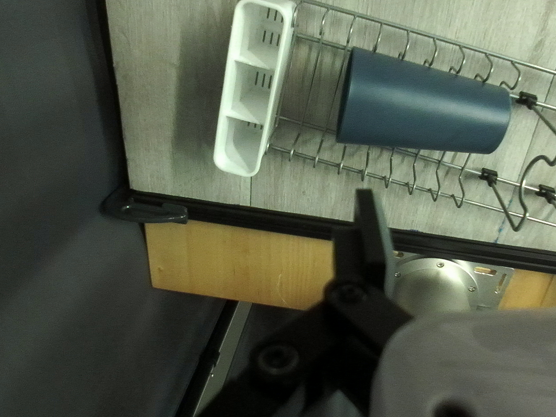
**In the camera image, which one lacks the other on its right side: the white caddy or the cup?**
the cup

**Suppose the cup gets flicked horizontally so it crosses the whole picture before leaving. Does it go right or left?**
left

